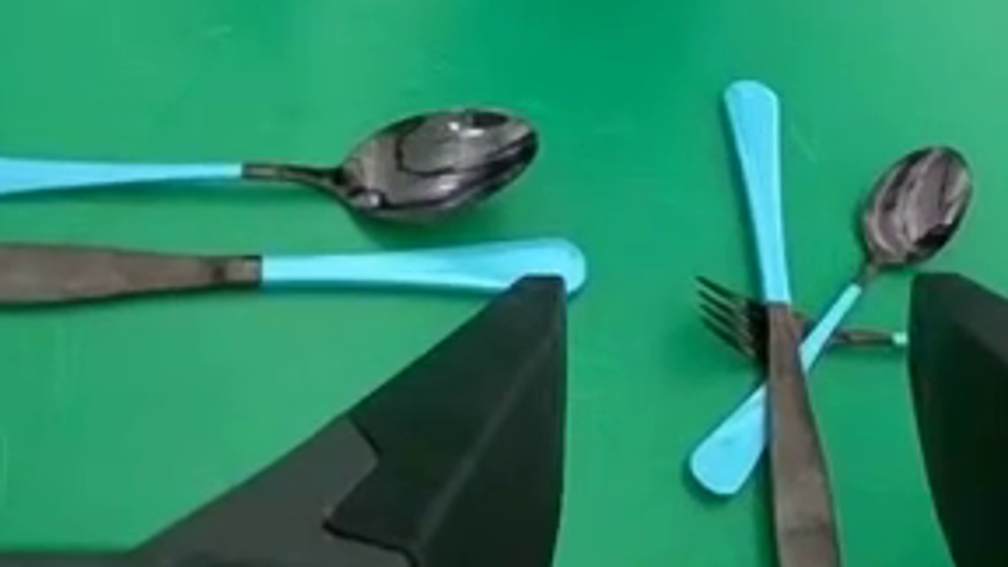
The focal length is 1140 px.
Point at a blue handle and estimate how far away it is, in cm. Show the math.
Position in the image: (456, 271)
Edge pixels: (264, 266), (586, 266)
Span in the image = 586 − 264 = 322 px
Physical span ≈ 10.1 cm
Depth = focal length × physical span ÷ span in the image = 1140 × 10.1 ÷ 322 = 35.8 cm
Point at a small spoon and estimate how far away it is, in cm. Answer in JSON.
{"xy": [439, 162], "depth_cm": 36.0}
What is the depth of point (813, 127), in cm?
44.7
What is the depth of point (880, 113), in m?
0.465
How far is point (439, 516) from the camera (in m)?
0.062
